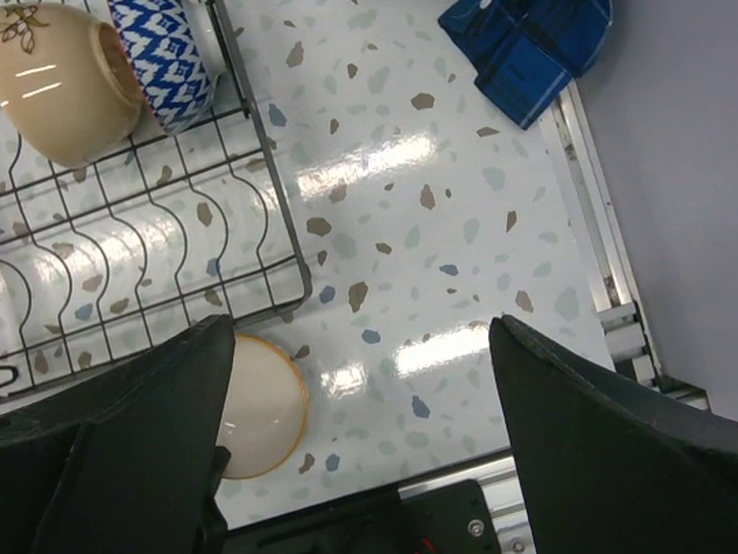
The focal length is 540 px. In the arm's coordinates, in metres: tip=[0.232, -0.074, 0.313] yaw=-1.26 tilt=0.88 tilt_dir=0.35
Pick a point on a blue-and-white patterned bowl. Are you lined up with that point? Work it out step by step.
Blue-and-white patterned bowl: pixel (167, 32)
Going straight down, the gripper lands at: (378, 280)
Error right in the image ≈ -0.133 m
Error up in the image ≈ 0.162 m
Image right, in the arm's axes = (cos(yaw), sin(yaw)) = (cos(-1.26), sin(-1.26)) = (0.306, -0.952)
Image up, in the arm's axes = (-sin(yaw), cos(yaw)) = (0.952, 0.306)
Move = error right · image right + error up · image up = -0.133 · (0.306, -0.952) + 0.162 · (0.952, 0.306) = (0.114, 0.176) m
New position = tip + move = (0.232, -0.074) + (0.114, 0.176) = (0.346, 0.102) m
Length of the move = √(0.114² + 0.176²) = 0.210 m
Lined up (within 0.02 m)? 0.210 ≥ 0.02, so no
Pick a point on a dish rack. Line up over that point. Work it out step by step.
Dish rack: pixel (55, 270)
Going straight down, the gripper lands at: (378, 280)
Error right in the image ≈ -0.280 m
Error up in the image ≈ 0.006 m
Image right, in the arm's axes = (cos(yaw), sin(yaw)) = (cos(-1.26), sin(-1.26)) = (0.306, -0.952)
Image up, in the arm's axes = (-sin(yaw), cos(yaw)) = (0.952, 0.306)
Move = error right · image right + error up · image up = -0.280 · (0.306, -0.952) + 0.006 · (0.952, 0.306) = (-0.080, 0.268) m
New position = tip + move = (0.232, -0.074) + (-0.080, 0.268) = (0.152, 0.194) m
Length of the move = √((-0.080)² + 0.268²) = 0.280 m
Lined up before moving (within 0.02 m)? 0.280 ≥ 0.02, so no
